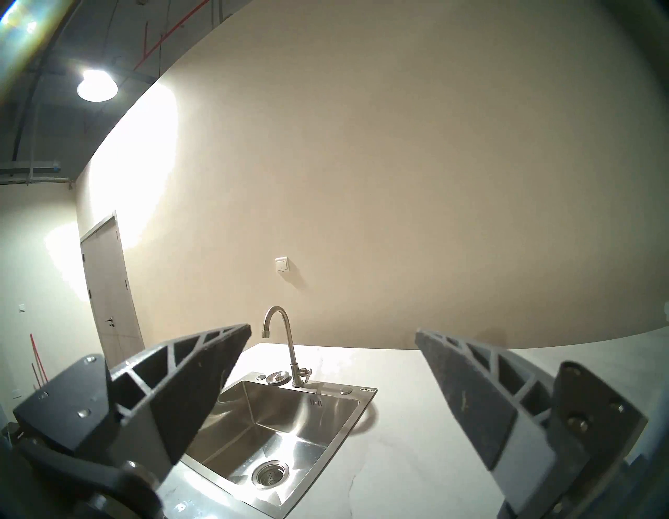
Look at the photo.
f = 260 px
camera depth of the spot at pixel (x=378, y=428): 0.56 m
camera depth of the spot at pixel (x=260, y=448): 0.77 m
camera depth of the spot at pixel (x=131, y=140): 1.97 m
